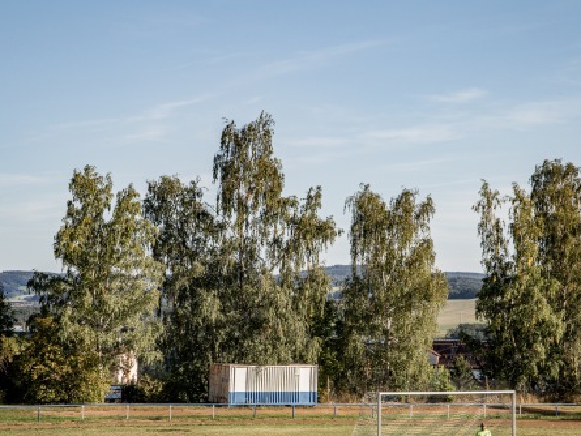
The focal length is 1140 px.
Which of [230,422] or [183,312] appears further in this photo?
[183,312]

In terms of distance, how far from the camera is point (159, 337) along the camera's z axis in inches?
3143

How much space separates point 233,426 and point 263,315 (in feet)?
53.8

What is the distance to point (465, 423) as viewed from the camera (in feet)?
198

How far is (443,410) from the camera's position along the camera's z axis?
67.5 metres

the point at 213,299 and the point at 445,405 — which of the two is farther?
the point at 213,299

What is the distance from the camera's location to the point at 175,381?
7870 centimetres

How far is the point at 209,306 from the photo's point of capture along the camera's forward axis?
77371 millimetres

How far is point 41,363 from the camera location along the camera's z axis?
7097 centimetres

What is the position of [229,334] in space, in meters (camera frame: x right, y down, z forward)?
(-4.25, 8.10, 78.68)

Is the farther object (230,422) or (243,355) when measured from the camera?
(243,355)

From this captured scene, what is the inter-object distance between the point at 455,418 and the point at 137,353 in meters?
21.8

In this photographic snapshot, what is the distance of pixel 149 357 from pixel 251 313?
884 centimetres

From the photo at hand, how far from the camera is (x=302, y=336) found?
79221 millimetres

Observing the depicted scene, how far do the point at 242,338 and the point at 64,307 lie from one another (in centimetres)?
1281

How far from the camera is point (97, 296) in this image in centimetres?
7382

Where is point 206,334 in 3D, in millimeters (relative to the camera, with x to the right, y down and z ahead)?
(-5852, 8185, 79484)

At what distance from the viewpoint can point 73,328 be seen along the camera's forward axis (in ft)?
234

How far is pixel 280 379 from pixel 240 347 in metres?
3.97

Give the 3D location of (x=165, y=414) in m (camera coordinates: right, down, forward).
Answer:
(-7.63, 11.97, 69.08)

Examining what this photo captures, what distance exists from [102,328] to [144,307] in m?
3.05
